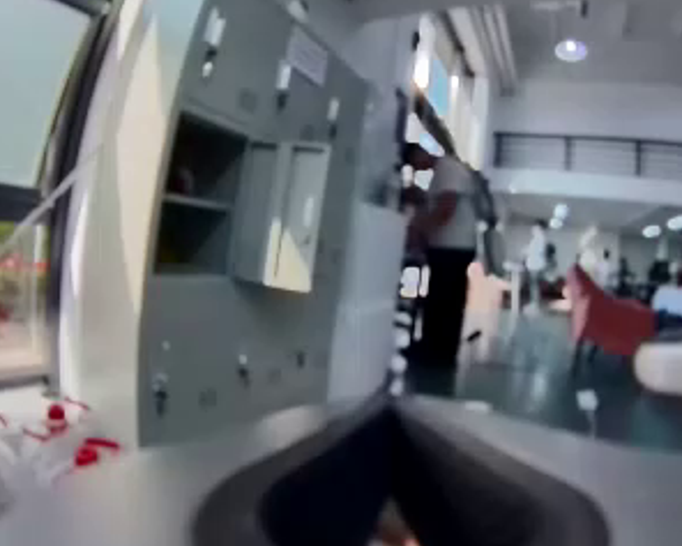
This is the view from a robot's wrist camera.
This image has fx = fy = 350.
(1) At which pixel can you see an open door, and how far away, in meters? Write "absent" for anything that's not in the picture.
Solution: (x=298, y=213), 0.99 metres
